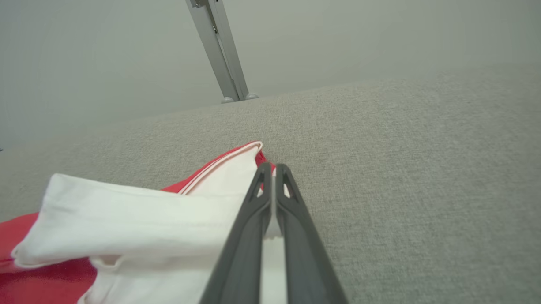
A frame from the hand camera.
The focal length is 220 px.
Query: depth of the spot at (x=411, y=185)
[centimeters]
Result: 15.4 centimeters
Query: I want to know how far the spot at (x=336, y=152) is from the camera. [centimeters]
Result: 19.2 centimeters
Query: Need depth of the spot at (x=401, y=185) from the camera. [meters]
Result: 0.156 meters
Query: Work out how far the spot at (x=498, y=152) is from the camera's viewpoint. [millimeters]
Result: 162 millimeters
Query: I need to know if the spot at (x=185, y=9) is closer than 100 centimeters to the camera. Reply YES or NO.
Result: YES
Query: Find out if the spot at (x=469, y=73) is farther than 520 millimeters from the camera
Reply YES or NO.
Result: NO
